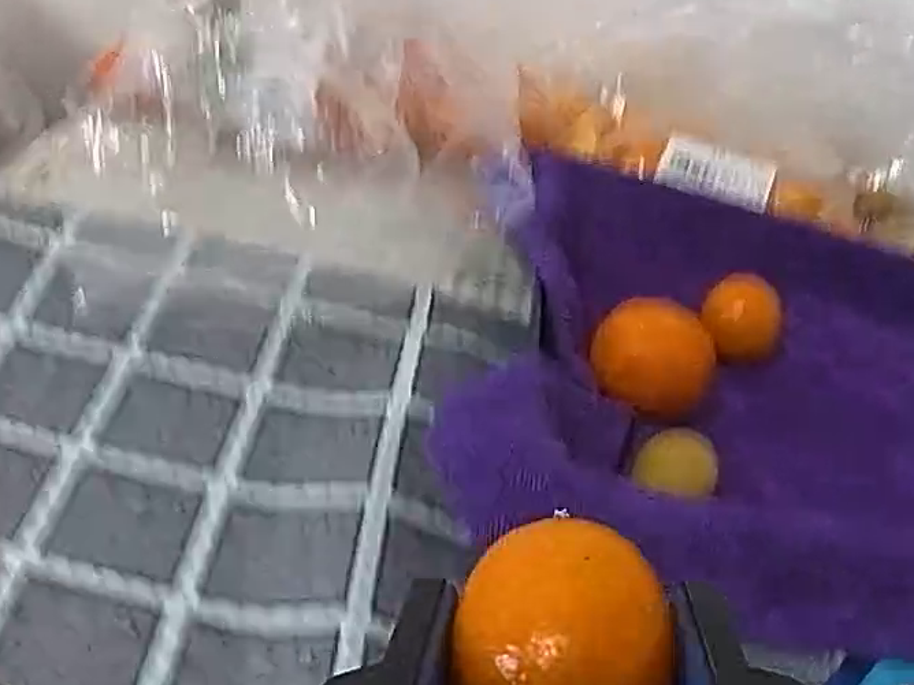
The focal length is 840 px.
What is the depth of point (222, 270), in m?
0.263
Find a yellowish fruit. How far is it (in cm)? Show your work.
Position in the image: (677, 462)
Opposite edges: (636, 454), (717, 468)
Size in the image = sqrt((717 - 636)^2 + (468 - 454)^2) = 82 px
Actual size: about 2.2 cm
Depth = focal length * actual size / size in the image = 840 * 2.2 / 82 = 22.5 cm
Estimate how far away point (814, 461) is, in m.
0.271
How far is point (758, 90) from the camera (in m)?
0.436
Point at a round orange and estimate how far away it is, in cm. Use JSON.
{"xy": [563, 622], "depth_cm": 10.1}
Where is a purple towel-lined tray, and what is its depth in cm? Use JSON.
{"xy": [905, 499], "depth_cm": 26.8}
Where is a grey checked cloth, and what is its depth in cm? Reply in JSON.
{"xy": [54, 499], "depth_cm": 18.3}
